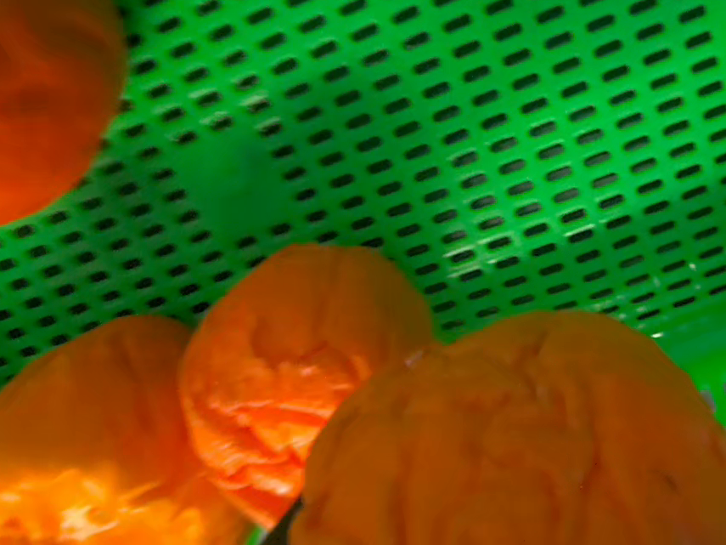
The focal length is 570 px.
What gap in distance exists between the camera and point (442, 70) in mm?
149

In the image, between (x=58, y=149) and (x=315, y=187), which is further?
(x=315, y=187)

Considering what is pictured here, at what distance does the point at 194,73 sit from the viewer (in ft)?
0.553

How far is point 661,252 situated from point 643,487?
112 millimetres

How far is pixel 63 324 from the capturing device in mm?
216

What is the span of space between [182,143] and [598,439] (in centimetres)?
14.5

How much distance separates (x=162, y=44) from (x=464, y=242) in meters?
0.096

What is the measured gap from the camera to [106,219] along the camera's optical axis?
19.5cm

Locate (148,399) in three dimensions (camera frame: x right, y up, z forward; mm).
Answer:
(-51, -28, 168)

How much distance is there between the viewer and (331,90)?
0.159 metres

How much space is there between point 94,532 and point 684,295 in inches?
6.58

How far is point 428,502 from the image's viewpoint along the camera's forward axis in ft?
0.233

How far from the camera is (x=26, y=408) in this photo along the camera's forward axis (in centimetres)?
16.5

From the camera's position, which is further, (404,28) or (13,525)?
(13,525)

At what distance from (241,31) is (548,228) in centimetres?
9.8

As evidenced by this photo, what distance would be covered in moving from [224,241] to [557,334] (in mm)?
132

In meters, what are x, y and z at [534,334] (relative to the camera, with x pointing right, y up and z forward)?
(0.024, -0.008, 0.078)

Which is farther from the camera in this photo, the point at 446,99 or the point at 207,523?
the point at 207,523

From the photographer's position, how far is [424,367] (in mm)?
82

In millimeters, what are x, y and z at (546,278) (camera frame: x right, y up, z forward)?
(56, -2, 169)

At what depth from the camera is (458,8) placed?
0.460ft
